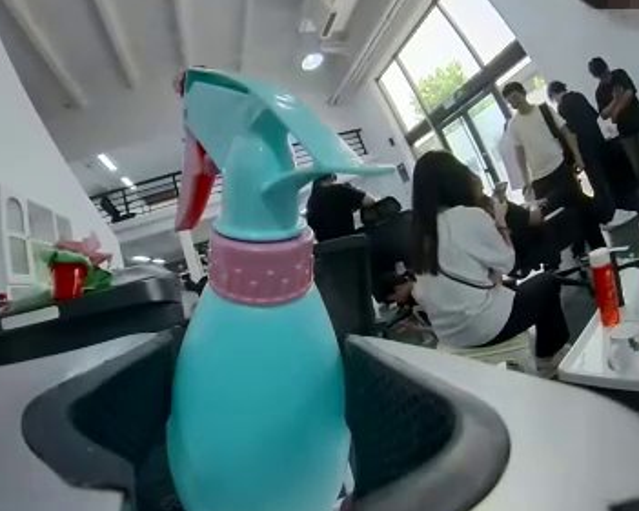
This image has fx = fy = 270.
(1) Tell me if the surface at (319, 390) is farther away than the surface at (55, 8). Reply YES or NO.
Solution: NO
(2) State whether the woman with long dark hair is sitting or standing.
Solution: The woman with long dark hair is sitting.
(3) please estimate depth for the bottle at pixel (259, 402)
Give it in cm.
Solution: 7.9
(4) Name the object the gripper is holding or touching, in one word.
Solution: Bottle
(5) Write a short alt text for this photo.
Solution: A turquoise spray bottle in front of a gripper, with several people in a bright, high-ceilinged room behind it.
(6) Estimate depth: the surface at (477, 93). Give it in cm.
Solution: 410.7
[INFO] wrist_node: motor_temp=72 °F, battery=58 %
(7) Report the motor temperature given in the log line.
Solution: 72 °F
